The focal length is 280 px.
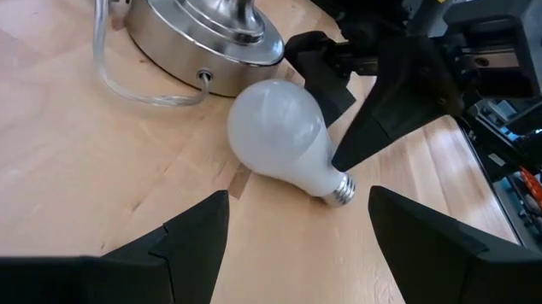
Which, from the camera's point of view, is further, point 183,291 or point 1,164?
point 1,164

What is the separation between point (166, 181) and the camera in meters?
0.140

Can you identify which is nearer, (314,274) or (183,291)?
(183,291)

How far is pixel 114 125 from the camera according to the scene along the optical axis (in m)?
0.145

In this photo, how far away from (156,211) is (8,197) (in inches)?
2.03

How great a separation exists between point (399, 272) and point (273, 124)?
9.5cm

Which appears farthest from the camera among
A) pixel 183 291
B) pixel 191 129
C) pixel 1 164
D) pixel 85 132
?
pixel 191 129

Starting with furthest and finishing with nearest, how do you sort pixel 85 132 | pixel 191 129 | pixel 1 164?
pixel 191 129, pixel 85 132, pixel 1 164

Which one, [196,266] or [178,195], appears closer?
[196,266]

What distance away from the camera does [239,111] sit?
0.157 meters

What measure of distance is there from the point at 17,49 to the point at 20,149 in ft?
0.224

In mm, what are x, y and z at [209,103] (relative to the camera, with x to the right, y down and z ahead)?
(-42, -32, 186)

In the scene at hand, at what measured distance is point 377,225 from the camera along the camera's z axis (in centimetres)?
9.8

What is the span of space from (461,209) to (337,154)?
0.197 m

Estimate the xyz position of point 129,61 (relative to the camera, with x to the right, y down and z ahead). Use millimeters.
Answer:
(-93, -60, 181)

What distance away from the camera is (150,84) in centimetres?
17.9

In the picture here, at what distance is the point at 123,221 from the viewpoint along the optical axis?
11.5 centimetres

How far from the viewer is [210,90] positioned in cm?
19.5

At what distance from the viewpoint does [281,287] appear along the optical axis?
0.135 meters

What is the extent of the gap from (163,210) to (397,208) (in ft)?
0.331

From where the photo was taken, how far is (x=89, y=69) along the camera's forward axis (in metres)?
0.159

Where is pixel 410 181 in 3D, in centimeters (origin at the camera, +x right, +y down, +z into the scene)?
(13.4, 2.8, 26.3)

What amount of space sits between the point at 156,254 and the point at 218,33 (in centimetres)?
17.3
